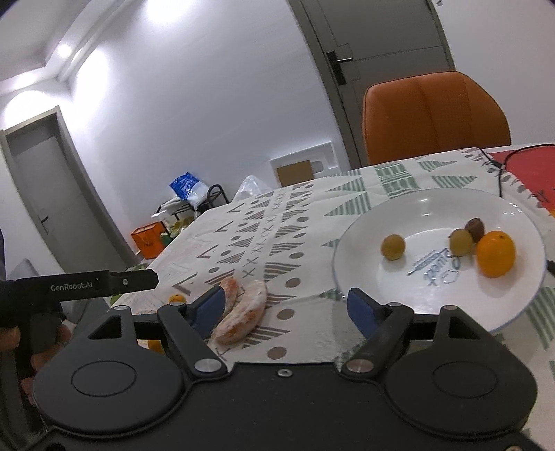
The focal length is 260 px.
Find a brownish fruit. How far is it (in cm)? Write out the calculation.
Pixel: (394, 245)
Endpoints: (393, 234), (393, 260)
Size in the image = 260 − 234 = 26 px
Real size ≈ 2.6 cm
Distance = focal length × real size / size in the image = 260 × 2.6 / 26 = 26.0 cm
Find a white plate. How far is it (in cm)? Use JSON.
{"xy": [425, 217], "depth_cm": 26.6}
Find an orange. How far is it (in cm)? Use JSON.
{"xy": [496, 252], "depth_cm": 16.4}
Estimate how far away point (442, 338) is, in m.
0.06
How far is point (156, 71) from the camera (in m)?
1.58
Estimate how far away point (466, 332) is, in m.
0.07
